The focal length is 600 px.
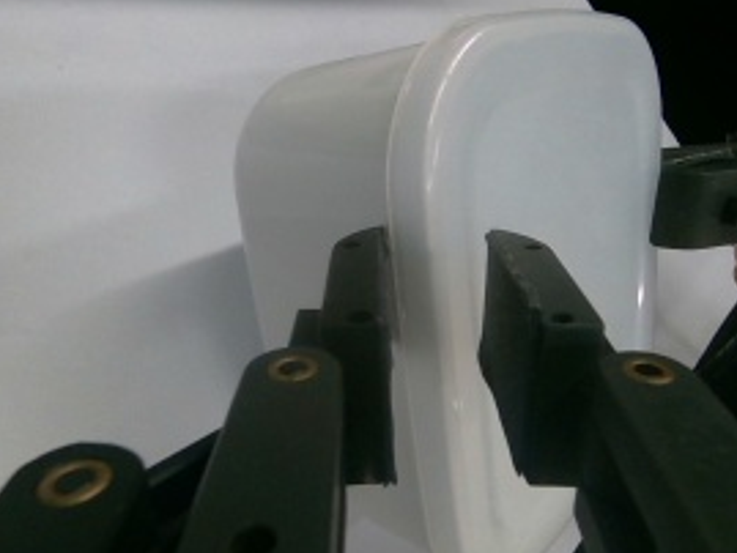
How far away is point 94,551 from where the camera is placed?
51 mm

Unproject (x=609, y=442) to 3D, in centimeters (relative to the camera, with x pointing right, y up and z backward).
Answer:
(2.8, -1.9, -6.8)

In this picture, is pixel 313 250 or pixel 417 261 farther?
pixel 313 250

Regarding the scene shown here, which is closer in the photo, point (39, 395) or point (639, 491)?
point (639, 491)

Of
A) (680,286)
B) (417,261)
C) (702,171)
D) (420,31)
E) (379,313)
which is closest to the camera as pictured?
(379,313)

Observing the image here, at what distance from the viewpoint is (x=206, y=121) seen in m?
0.206

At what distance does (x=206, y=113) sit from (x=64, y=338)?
9.4 centimetres

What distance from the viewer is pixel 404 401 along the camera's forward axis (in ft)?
0.403

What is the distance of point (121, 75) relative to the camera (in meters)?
0.193

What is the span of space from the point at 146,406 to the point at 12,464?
0.103ft

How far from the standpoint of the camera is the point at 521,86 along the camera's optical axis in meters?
0.131

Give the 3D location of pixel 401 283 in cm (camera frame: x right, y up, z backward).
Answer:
(0.7, -0.1, -11.9)

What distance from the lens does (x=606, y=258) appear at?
0.573 feet

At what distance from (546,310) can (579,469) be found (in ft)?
0.075

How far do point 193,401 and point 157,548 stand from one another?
0.340ft

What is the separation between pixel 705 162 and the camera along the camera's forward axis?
179mm

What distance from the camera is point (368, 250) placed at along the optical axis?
0.106m

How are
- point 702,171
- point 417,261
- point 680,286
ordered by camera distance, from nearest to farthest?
point 417,261, point 702,171, point 680,286

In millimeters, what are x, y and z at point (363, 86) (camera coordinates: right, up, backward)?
(-1, 42, -134)

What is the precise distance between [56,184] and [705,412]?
0.537 ft

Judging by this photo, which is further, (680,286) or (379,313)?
(680,286)

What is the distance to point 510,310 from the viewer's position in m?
0.092

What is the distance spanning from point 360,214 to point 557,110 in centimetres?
5.8
